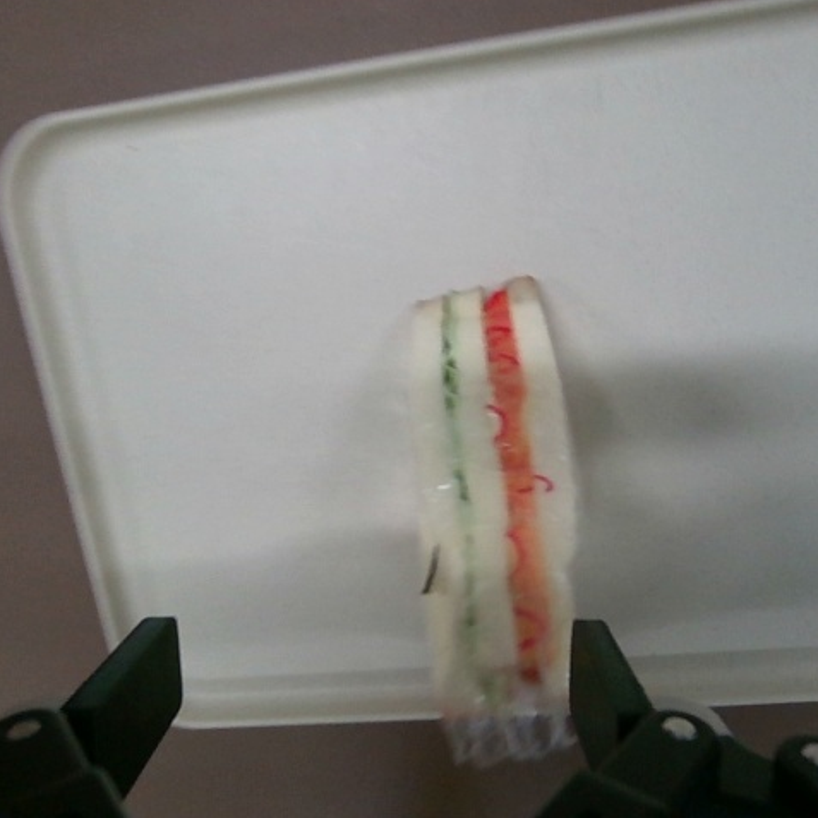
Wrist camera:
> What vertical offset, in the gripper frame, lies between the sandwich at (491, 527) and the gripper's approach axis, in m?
0.014 metres up
